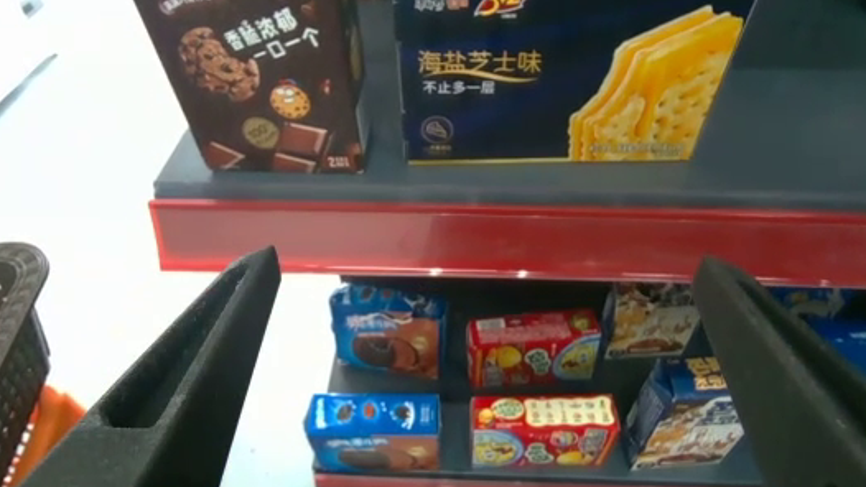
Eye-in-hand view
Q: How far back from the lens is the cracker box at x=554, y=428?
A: Roughly 0.534 metres from the viewpoint.
